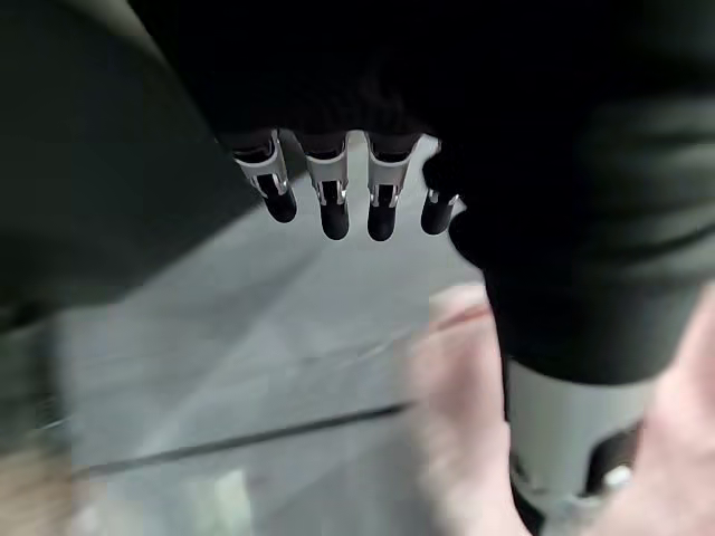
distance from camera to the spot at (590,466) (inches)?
I'd estimate 3 in.

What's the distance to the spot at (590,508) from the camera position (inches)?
Roughly 4 in.

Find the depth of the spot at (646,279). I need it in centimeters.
It's 6 cm away.

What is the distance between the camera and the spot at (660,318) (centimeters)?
The spot at (660,318) sits about 6 cm away.

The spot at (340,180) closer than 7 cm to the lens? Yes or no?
No

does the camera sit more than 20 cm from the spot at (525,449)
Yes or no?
No

